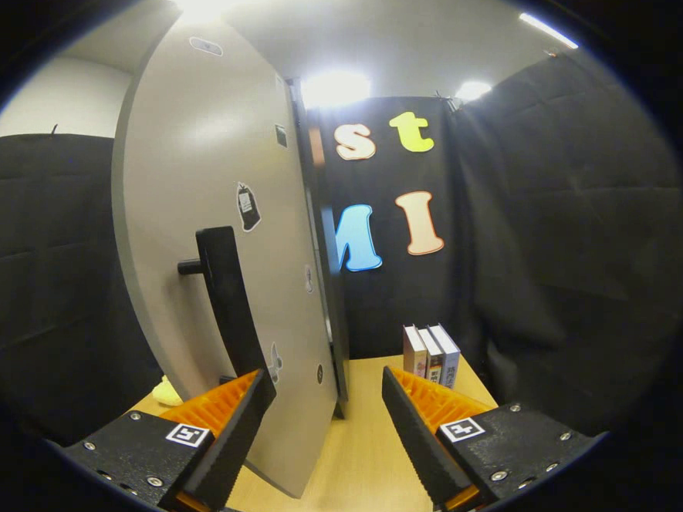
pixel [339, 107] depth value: 100.0 centimetres.
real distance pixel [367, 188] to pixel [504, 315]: 85.7 centimetres.
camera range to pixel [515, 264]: 80.1 centimetres.
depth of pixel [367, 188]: 103.6 centimetres.
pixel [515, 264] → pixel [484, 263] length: 15.9 centimetres.
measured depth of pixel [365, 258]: 106.7 centimetres.
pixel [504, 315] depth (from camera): 84.1 centimetres.
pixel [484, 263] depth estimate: 94.1 centimetres.
